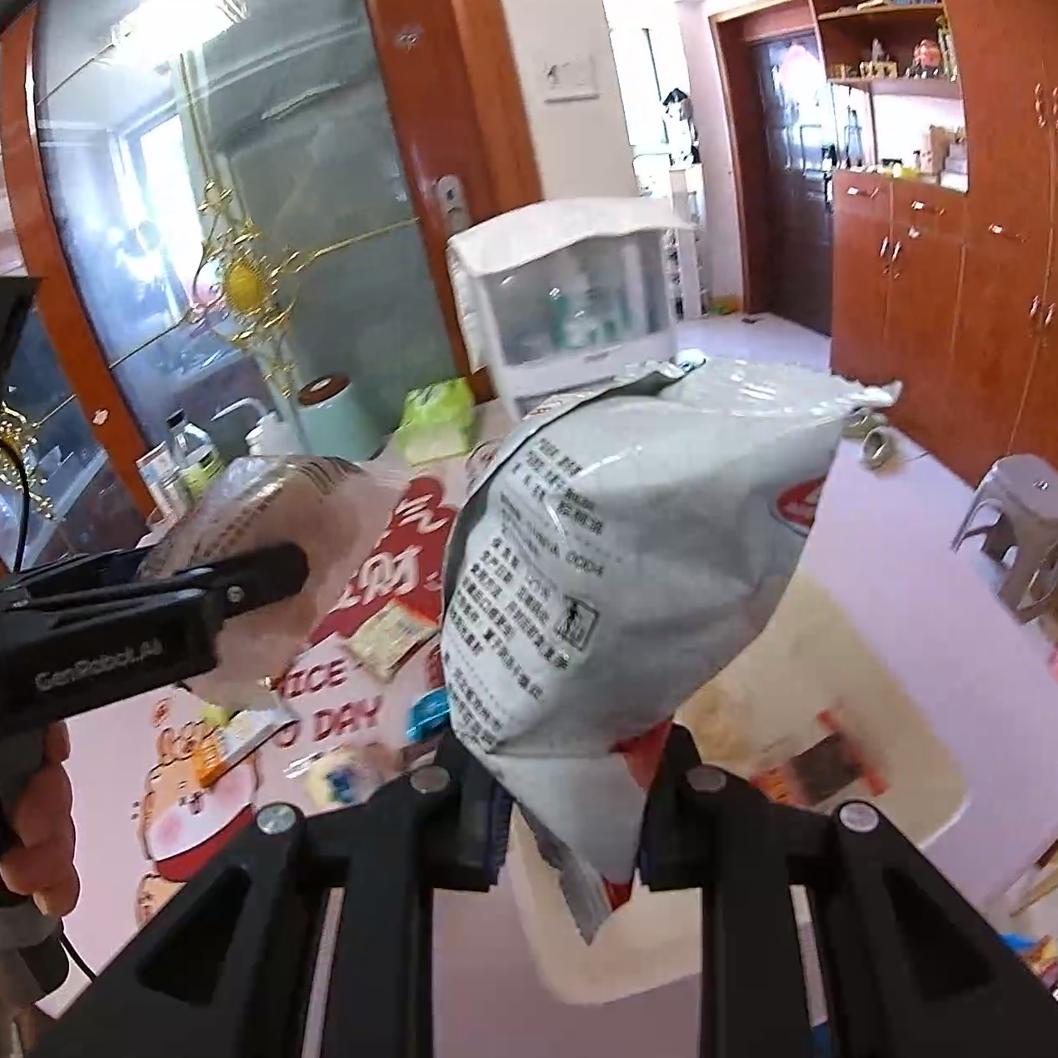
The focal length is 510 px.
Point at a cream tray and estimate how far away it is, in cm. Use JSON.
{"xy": [824, 658], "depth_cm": 32.7}
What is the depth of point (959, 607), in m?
0.364
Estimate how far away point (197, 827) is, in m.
0.324
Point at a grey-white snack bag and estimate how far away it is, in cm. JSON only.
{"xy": [630, 576], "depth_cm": 6.8}
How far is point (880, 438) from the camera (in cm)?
167.8
